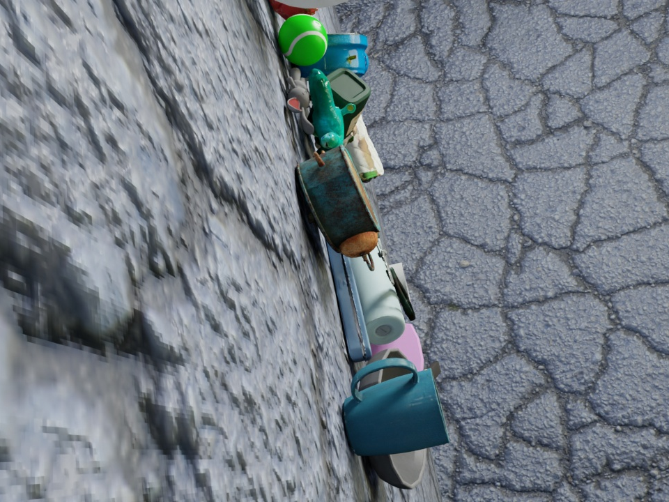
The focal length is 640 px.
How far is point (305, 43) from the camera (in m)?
0.81
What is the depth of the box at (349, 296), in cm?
87.9
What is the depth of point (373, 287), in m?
0.95
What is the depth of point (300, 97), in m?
0.79
